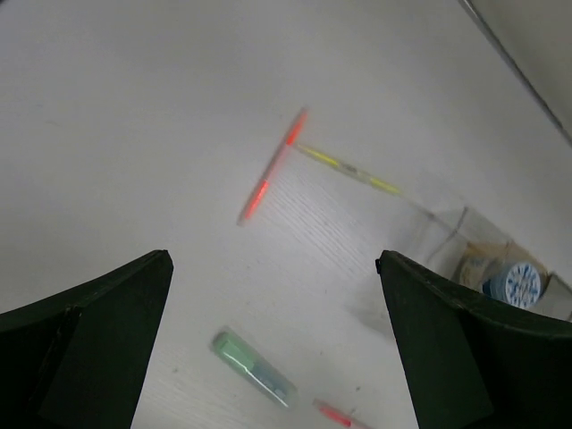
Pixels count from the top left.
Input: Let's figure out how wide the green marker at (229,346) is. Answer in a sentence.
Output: The width across the green marker at (229,346) works out to 2.7 cm.
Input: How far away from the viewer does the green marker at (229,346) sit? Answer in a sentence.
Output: The green marker at (229,346) lies at roughly 37.2 cm from the camera.
